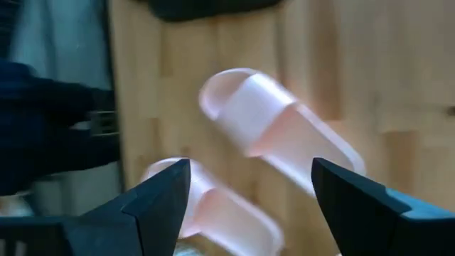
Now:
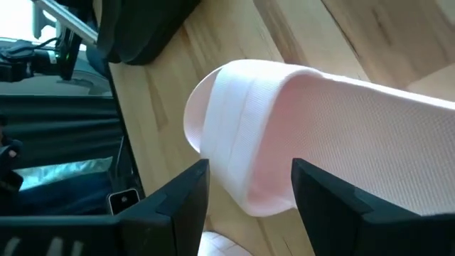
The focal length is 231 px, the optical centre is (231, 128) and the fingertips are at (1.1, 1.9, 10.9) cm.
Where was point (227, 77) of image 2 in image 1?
[258, 86]
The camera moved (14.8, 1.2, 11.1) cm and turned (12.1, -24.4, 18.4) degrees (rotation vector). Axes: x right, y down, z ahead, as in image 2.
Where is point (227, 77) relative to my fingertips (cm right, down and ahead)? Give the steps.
Match in image 1: (258, 86)
Lens distortion: small
Without the rotation = (258, 86) rotated by (-12.1, 24.4, -18.4) degrees = (357, 108)
Parallax in x = 357 - 227 = 130 px
Pixels from centre = 357 - 231 = 126 px
Depth = (focal length × move right - pixels from centre × move ahead) / parallax = (231 × 14.8 - 126 × 11.1) / 130 = (3418.8 - 1398.6) / 130 = 2020.2 / 130 = 15.5 cm
Right of the camera = (x - centre x) × depth / focal length = (227 - 231) × 15.5 / 231 = -0.3 cm
Down from the camera = (y - centre y) × depth / focal length = (77 - 128) × 15.5 / 231 = -3.4 cm
From the fingertips = (right, down, depth) - fingertips = (-0.3, -3.4, 15.5) - (1.1, 1.9, 10.9) = (-1.4, -5.3, 4.6) cm
Would the fingertips close on that exact spot? no
